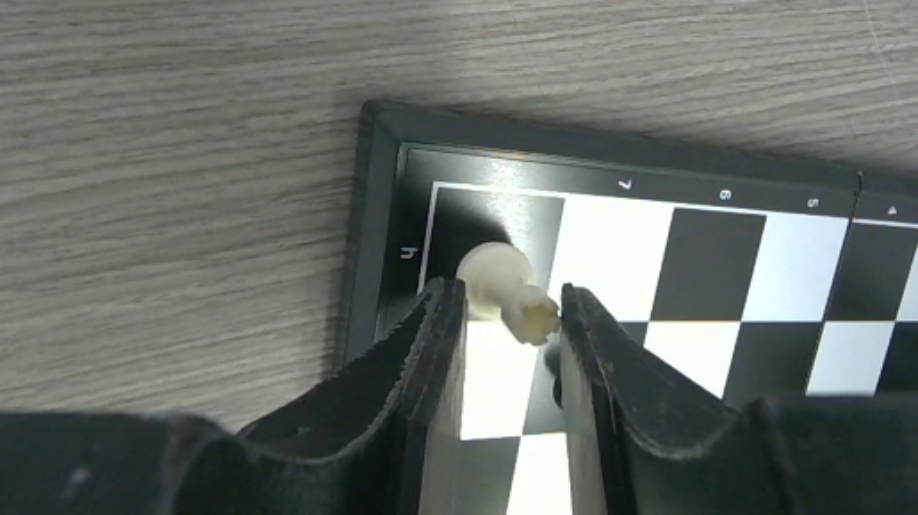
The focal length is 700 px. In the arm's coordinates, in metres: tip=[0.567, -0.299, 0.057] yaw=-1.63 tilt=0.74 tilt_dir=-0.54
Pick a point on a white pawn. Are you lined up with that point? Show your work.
White pawn: at (496, 273)
Where the gripper would land if lowered vertically: (511, 295)
Gap right in the picture ≈ -0.001 m
Gap up in the picture ≈ 0.003 m
Picture right, in the arm's axes = (cos(yaw), sin(yaw)) = (cos(-1.63), sin(-1.63)) = (-0.059, -0.998)
Picture up, in the arm's axes = (-sin(yaw), cos(yaw)) = (0.998, -0.059)
Move = gap right · picture right + gap up · picture up = -0.001 · (-0.059, -0.998) + 0.003 · (0.998, -0.059) = (0.003, 0.001) m
Goal = tip + move = (0.567, -0.299) + (0.003, 0.001) = (0.570, -0.298) m
Distance to move = √(0.003² + 0.001²) = 0.003 m
Lined up (within 0.02 m)? 0.003 < 0.02, so yes
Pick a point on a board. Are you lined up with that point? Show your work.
Board: at (772, 277)
Where the gripper would land if lowered vertically: (511, 295)
Gap right in the picture ≈ 0.087 m
Gap up in the picture ≈ -0.013 m (as if seen from straight overhead; perspective puts the point's pixel above the landing spot)
Picture right, in the arm's axes = (cos(yaw), sin(yaw)) = (cos(-1.63), sin(-1.63)) = (-0.059, -0.998)
Picture up, in the arm's axes = (-sin(yaw), cos(yaw)) = (0.998, -0.059)
Move = gap right · picture right + gap up · picture up = 0.087 · (-0.059, -0.998) + (-0.013) · (0.998, -0.059) = (-0.018, -0.086) m
Goal = tip + move = (0.567, -0.299) + (-0.018, -0.086) = (0.549, -0.385) m
Distance to move = √((-0.018)² + (-0.086)²) = 0.088 m
Lined up (within 0.02 m)? 0.088 ≥ 0.02, so no
